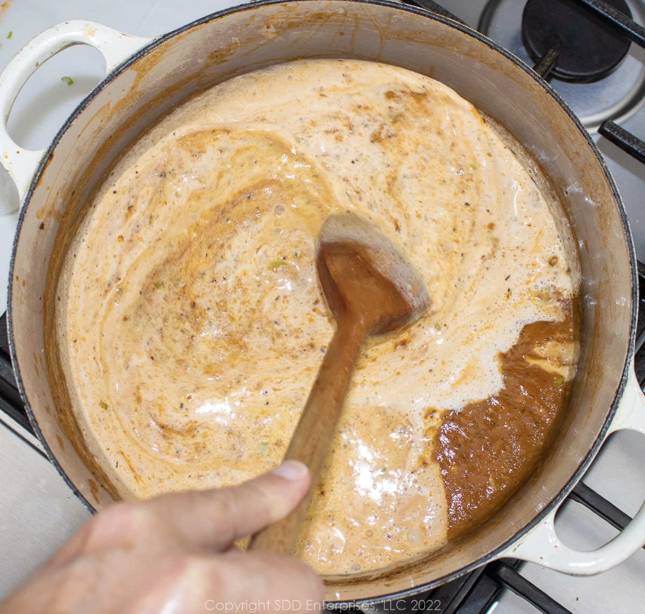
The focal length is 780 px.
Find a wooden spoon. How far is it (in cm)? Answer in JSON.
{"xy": [358, 313], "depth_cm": 39.6}
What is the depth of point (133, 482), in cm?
41.8
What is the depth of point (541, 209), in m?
0.436
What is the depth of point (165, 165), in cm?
42.2
